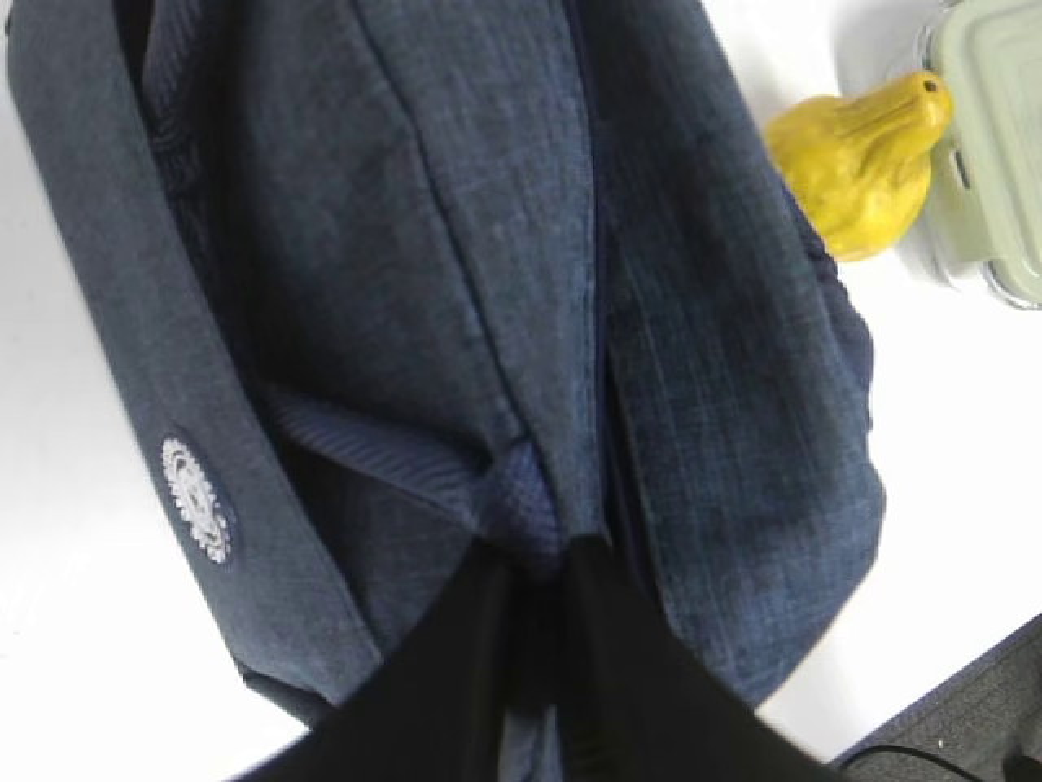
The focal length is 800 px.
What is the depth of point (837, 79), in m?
0.39
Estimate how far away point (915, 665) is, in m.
0.37
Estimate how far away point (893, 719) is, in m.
0.36
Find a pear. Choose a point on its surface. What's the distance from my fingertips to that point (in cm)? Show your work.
Where the fingertips would meet: at (539, 600), depth ~ 12.0 cm
Pear: at (855, 155), depth ~ 31.8 cm
Ahead = object depth - fingertip depth = 31.8 - 12.0 = 19.8 cm
Right of the fingertips ~ 12.9 cm
Down from the fingertips ~ -11.7 cm
Total distance = sqrt(ahead**2 + right**2 + down**2) = sqrt(19.8**2 + 12.9**2 + (-11.7)**2) = 26.4 cm
